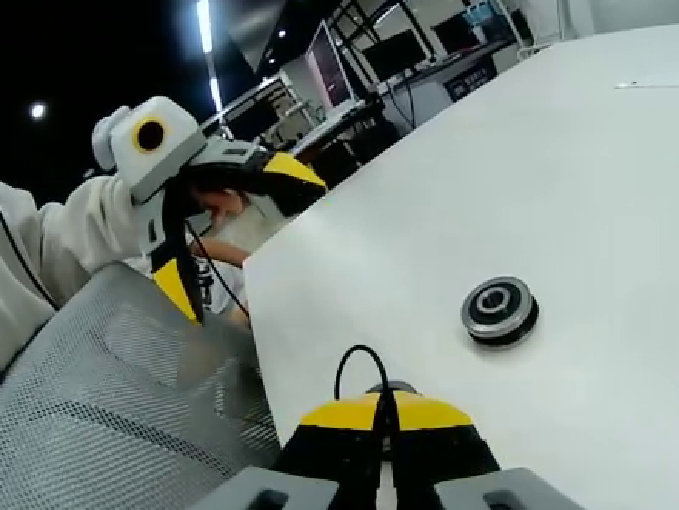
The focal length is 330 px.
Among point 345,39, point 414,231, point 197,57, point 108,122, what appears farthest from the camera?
point 345,39

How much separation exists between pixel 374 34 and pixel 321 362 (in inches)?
205.12

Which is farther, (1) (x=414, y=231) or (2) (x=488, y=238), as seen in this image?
(1) (x=414, y=231)

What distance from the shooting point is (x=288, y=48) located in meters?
4.732

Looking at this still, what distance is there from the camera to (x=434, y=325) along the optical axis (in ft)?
0.677

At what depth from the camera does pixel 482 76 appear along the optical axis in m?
1.911

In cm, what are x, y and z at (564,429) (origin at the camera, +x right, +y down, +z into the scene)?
(9.4, 7.8, 10.1)

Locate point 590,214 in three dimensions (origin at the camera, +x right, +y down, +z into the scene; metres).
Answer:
(0.179, -0.027, 0.183)

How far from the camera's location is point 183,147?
0.238 meters

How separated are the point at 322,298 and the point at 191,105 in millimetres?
5639

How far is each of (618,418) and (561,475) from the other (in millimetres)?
34

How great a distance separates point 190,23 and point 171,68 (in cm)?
86.8

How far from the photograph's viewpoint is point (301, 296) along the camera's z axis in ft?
1.190

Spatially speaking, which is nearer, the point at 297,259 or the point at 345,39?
the point at 297,259

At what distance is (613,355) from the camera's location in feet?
0.353

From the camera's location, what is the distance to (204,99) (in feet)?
15.598

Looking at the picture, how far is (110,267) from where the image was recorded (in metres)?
0.301
